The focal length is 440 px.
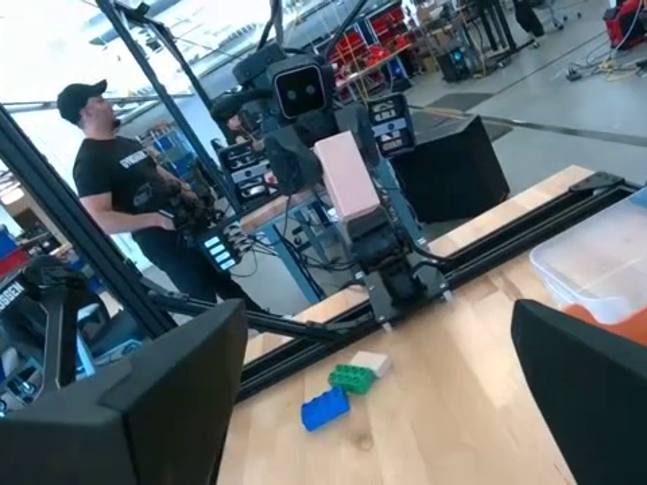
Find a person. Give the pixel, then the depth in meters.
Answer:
[119, 175], 1.877 meters

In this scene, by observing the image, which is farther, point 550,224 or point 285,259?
point 285,259

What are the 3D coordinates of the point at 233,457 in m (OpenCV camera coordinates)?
(-0.124, 0.301, 0.617)

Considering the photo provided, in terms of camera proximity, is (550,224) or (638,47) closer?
(550,224)

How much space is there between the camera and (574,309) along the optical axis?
359 mm

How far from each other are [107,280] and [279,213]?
1294 millimetres

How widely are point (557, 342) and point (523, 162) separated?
3.247 metres

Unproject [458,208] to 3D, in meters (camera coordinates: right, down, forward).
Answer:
(0.801, -0.203, 2.536)

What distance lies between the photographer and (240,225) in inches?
76.67

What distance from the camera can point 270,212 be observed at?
1910 mm

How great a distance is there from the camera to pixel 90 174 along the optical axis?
1835 millimetres

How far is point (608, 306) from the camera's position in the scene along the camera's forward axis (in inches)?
15.16

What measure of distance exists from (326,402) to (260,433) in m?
0.120

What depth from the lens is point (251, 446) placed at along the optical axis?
620 mm

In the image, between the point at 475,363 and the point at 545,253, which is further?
the point at 545,253

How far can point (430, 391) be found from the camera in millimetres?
526

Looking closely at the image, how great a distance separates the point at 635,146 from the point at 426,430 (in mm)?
2649

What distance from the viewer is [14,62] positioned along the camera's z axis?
376.7cm
